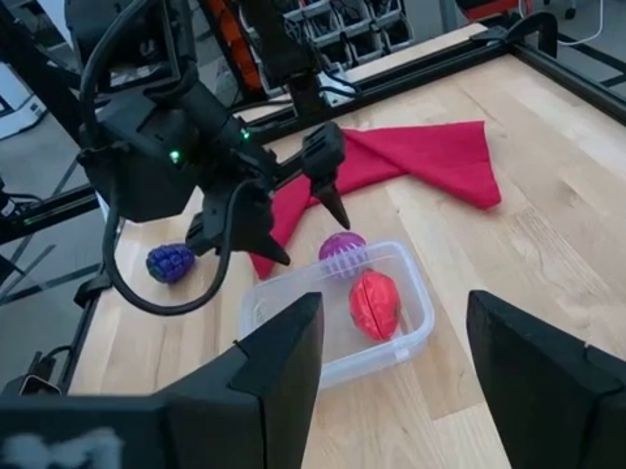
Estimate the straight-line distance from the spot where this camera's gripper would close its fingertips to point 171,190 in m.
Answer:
0.226

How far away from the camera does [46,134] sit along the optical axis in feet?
13.940

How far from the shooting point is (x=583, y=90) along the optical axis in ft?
1.790

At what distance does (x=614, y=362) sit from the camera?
62mm

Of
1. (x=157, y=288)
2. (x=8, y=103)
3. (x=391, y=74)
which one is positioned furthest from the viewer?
(x=8, y=103)

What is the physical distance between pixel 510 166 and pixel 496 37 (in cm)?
36.5

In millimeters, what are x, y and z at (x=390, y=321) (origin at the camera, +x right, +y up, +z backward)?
(71, -78, -374)

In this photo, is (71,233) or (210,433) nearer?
(210,433)

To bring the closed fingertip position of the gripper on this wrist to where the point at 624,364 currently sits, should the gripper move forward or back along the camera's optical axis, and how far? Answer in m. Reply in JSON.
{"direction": "back", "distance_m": 0.047}

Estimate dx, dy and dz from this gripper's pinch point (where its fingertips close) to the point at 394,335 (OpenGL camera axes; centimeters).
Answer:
(5.5, -7.6, -27.7)

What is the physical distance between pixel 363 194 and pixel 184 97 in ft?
0.983

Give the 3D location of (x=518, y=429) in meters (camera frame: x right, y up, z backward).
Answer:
(0.039, -0.037, -0.075)

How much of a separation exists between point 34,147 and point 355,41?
3268 millimetres

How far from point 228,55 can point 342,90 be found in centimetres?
226.3

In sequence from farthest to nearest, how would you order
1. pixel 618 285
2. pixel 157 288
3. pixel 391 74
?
1. pixel 391 74
2. pixel 157 288
3. pixel 618 285

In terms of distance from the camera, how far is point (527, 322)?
0.079m

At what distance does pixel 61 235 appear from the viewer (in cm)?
278.3

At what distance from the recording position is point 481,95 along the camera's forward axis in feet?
2.124

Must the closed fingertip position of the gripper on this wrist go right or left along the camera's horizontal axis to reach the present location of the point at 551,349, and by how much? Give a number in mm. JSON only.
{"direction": "right", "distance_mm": 19}

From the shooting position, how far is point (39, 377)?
47.6 cm

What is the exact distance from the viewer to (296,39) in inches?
25.25

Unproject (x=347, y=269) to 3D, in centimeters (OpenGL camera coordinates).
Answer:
(3.7, -3.6, -43.0)

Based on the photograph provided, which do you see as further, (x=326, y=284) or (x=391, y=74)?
(x=391, y=74)

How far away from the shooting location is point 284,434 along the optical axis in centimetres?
7.0

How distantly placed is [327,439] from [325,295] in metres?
0.153

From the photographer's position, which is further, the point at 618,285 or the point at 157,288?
the point at 157,288

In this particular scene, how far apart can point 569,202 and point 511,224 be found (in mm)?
68
